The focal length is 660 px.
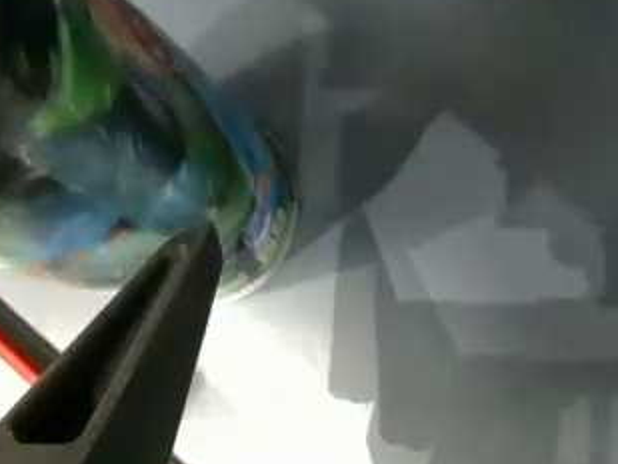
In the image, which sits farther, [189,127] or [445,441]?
[445,441]

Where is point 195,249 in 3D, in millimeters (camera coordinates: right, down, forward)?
(-19, 3, 118)

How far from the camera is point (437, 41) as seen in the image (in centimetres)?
23.9

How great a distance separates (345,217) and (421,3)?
0.086 meters

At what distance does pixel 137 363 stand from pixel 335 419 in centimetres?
13.1

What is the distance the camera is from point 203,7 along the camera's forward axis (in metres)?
0.252

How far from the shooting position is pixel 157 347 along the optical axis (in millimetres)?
98

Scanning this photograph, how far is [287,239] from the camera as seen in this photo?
0.214 meters

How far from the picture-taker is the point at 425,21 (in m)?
0.241

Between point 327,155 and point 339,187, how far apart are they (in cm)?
1.3

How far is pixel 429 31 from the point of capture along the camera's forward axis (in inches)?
9.46

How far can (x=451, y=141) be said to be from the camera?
0.751ft

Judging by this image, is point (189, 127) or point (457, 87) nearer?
point (189, 127)

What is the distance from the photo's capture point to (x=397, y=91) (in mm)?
237

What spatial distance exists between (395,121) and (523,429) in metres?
0.115

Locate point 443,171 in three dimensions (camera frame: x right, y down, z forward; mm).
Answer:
(47, -21, 226)

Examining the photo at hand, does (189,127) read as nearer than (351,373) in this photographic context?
Yes
